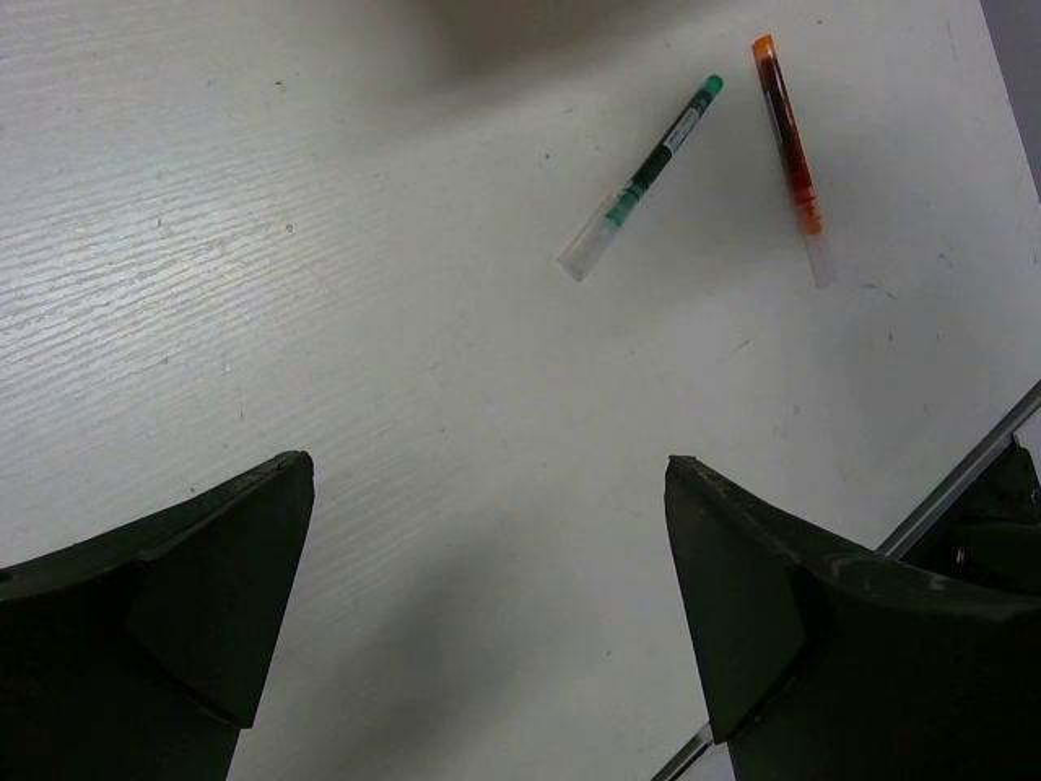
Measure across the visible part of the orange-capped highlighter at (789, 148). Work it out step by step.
Real size ≈ 14.2 cm
Edges: (760, 39), (827, 284)
Apparent size = √((827 - 760)² + (284 - 39)²) = 254 px
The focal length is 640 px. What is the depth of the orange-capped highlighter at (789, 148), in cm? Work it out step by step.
Distance = focal length · real size / apparent size = 640 · 14.2 / 254 = 35.8 cm
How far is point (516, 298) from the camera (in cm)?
27.7
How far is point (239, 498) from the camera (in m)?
0.11
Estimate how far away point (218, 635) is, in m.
0.10
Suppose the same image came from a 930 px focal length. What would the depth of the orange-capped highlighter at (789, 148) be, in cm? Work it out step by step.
Distance = focal length · real size / apparent size = 930 · 14.2 / 254 = 52.0 cm
